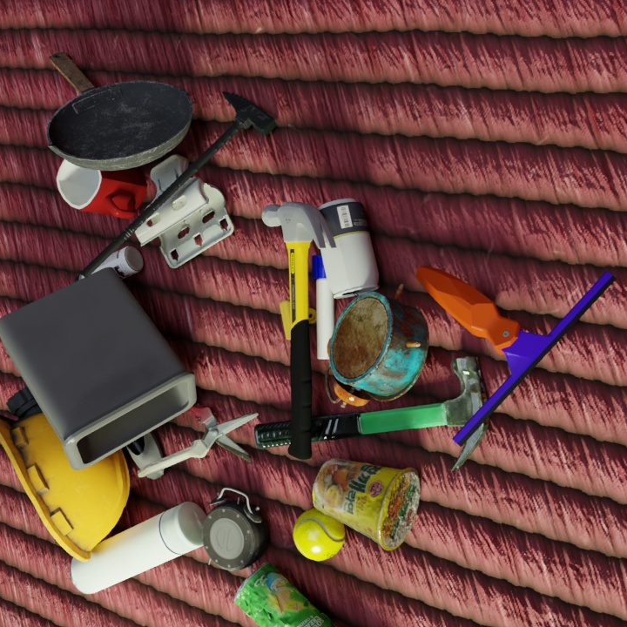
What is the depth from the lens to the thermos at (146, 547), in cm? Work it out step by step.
Edge pixels: (71, 577), (205, 518)
True size across the line of sight: about 21.2 cm
Size in pixels = sqrt((205 - 71)^2 + (577 - 518)^2) = 146 px
Focal length: about 800 px
Depth = focal length * true size / size in pixels = 800 * 21.2 / 146 = 116.2 cm
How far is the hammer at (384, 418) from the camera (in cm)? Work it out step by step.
Edge pixels: (257, 447), (480, 373)
True size across the line of sight: about 29.6 cm
Size in pixels = sqrt((480 - 257)^2 + (447 - 373)^2) = 235 px
Depth = focal length * true size / size in pixels = 800 * 29.6 / 235 = 100.8 cm
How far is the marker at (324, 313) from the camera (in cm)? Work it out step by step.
Edge pixels: (321, 255), (327, 359)
True size across the line of sight: about 13.5 cm
Size in pixels = sqrt((327 - 321)^2 + (359 - 255)^2) = 104 px
Depth = focal length * true size / size in pixels = 800 * 13.5 / 104 = 103.8 cm
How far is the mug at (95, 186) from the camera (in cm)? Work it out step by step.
Edge pixels: (56, 186), (146, 195)
True size across the line of sight: about 13.1 cm
Size in pixels = sqrt((146 - 56)^2 + (195 - 186)^2) = 90 px
Depth = focal length * true size / size in pixels = 800 * 13.1 / 90 = 116.4 cm
